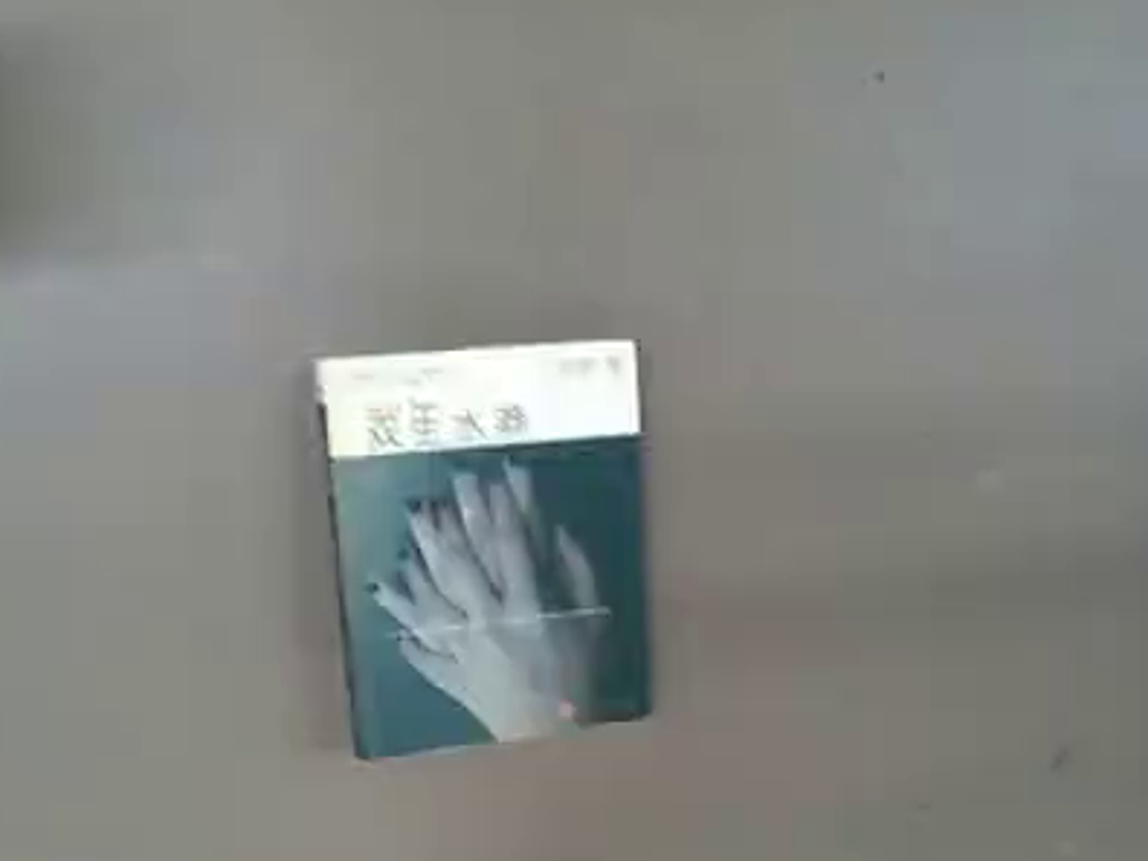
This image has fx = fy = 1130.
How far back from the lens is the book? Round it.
~59 centimeters.
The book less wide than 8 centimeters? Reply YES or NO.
NO.
